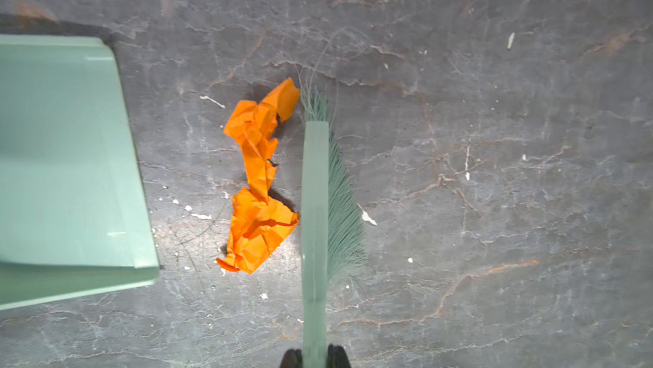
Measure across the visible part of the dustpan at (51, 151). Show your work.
Real span ≈ 16.2 cm
Edges: (51, 36), (51, 300)
Span in the image = 300 − 36 = 264 px
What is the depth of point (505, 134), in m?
0.20
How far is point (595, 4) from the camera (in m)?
0.18
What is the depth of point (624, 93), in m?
0.21
